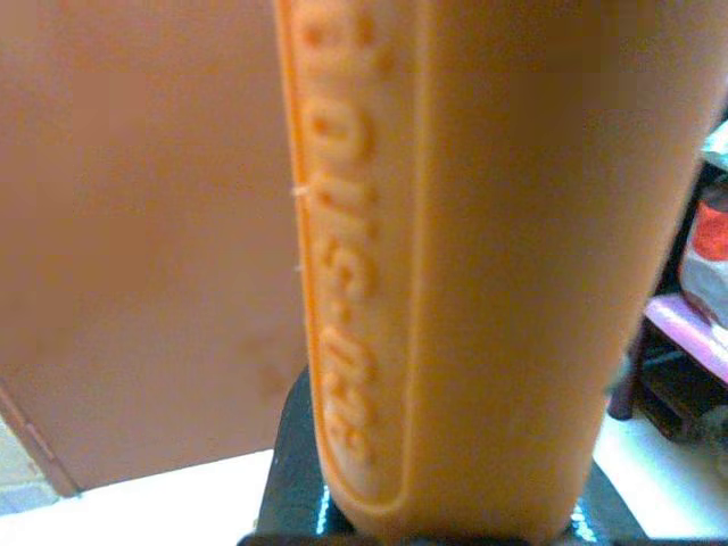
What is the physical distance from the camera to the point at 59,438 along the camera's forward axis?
97.0 centimetres

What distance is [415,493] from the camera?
0.062m

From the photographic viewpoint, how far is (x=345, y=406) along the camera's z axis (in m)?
0.063

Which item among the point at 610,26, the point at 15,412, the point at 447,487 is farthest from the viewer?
the point at 15,412

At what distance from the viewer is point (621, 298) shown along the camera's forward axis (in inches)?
2.01

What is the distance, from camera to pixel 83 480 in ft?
3.386

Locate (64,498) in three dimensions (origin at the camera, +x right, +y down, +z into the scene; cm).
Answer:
(-68.7, 51.0, 103.9)

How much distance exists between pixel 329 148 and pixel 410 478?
4.3cm

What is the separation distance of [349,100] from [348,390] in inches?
1.44

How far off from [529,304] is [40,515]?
1.318 metres

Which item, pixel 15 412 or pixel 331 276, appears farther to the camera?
pixel 15 412

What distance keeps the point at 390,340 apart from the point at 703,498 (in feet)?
3.584

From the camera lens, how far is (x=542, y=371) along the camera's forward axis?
53mm

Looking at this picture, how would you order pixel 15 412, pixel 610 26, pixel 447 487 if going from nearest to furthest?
pixel 610 26 → pixel 447 487 → pixel 15 412

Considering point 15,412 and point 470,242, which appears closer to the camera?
point 470,242

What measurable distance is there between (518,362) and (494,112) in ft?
0.089

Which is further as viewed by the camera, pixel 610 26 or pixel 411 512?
pixel 411 512

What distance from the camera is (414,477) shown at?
0.061 metres

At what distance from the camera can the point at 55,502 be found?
40.82 inches

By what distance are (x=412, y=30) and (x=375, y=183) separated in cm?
1.5

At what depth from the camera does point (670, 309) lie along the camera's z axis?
822 millimetres

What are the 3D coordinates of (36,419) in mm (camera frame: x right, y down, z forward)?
(-676, 298, 939)

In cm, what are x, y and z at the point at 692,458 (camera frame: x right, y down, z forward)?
(65.0, 37.5, 93.0)
